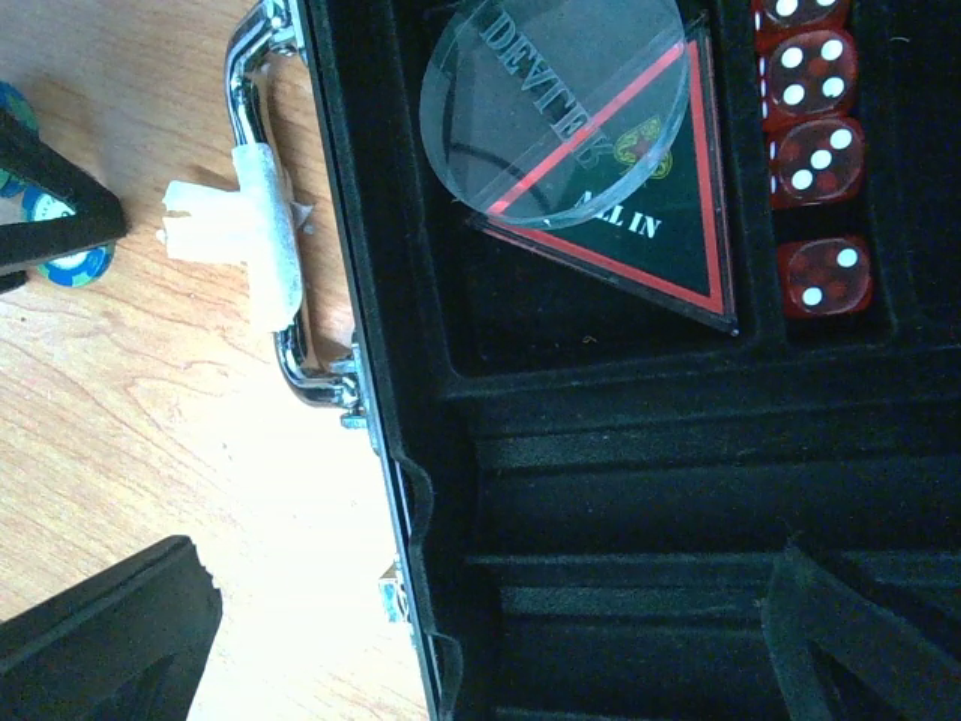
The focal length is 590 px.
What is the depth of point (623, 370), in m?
0.130
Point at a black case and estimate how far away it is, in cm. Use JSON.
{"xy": [602, 496], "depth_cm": 15.2}
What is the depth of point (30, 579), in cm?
23.7
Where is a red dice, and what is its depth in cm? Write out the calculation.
Position in the image: (826, 274)
Endpoints: (822, 241), (830, 314)
Apparent size = sqrt((830 - 822)^2 + (314 - 241)^2) = 73 px
Actual size ≈ 1.5 cm
Distance from the camera = focal length * actual size / apparent size = 590 * 1.5 / 73 = 12.1 cm
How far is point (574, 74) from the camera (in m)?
0.130
